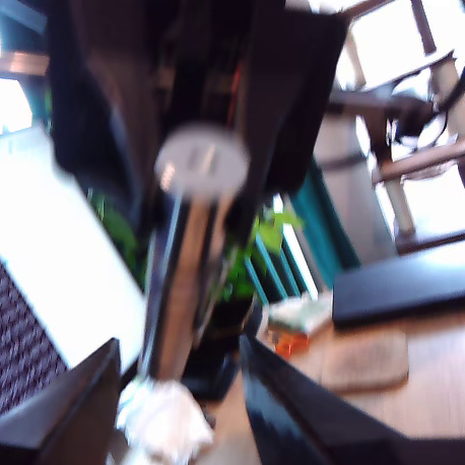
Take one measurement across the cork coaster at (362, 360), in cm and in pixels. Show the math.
Physical size ≈ 9.9 cm
Edges: (323, 365), (407, 357)
Apparent size = √((407 − 323)² + (365 − 357)²) = 84 px
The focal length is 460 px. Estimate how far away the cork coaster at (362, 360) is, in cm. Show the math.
Distance = focal length × physical size / apparent size = 460 × 9.9 / 84 = 54.2 cm
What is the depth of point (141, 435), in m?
0.570
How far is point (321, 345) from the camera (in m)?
0.651
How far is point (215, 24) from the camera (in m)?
0.146
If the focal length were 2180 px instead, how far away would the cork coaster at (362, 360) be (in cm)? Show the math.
Distance = focal length × physical size / apparent size = 2180 × 9.9 / 84 = 256.9 cm
